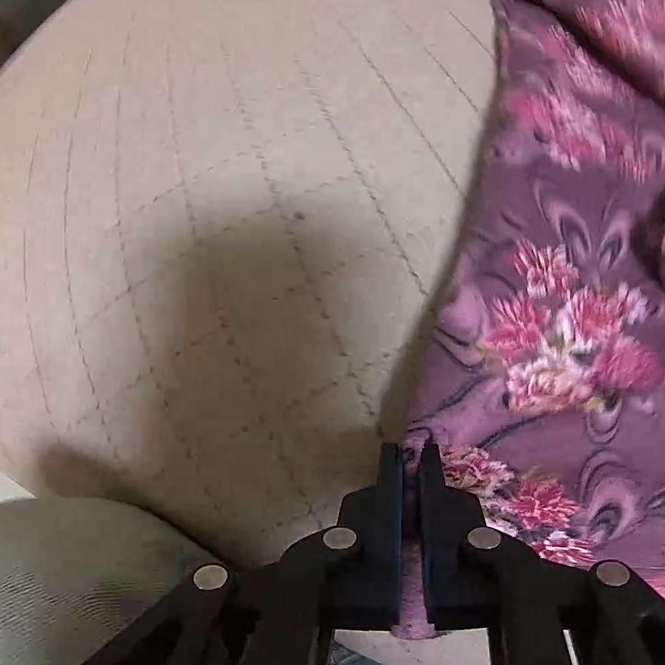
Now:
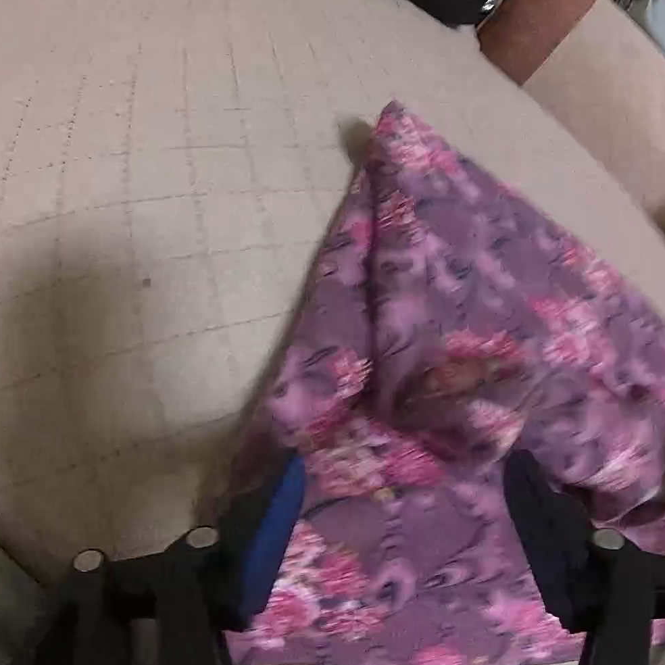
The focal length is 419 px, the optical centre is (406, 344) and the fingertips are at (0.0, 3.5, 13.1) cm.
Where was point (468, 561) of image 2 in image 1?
out of view
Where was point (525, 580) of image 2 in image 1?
out of view
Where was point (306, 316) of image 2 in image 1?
[477, 209]
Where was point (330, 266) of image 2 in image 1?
[498, 149]
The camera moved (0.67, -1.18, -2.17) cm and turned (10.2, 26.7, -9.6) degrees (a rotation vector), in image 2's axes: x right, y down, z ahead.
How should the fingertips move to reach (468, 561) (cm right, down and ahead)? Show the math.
Match in image 1: out of view, so can't triangulate
Estimated depth ≈ 18.3 cm
Right of the camera ≈ 3.0 cm
Down from the camera ≈ 10.6 cm
From the fingertips = (right, down, depth) - fingertips = (3.0, 10.6, 18.3) - (0.0, 3.5, 13.1) = (3.0, 7.1, 5.2) cm
If I closed now, would that point be between the fingertips? no
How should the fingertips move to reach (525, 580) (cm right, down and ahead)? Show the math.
Match in image 1: out of view, so can't triangulate
Estimated depth ≈ 19.8 cm
Right of the camera ≈ 6.5 cm
Down from the camera ≈ 13.0 cm
From the fingertips = (right, down, depth) - fingertips = (6.5, 13.0, 19.8) - (0.0, 3.5, 13.1) = (6.5, 9.5, 6.7) cm
If I closed now, would that point be between the fingertips? no
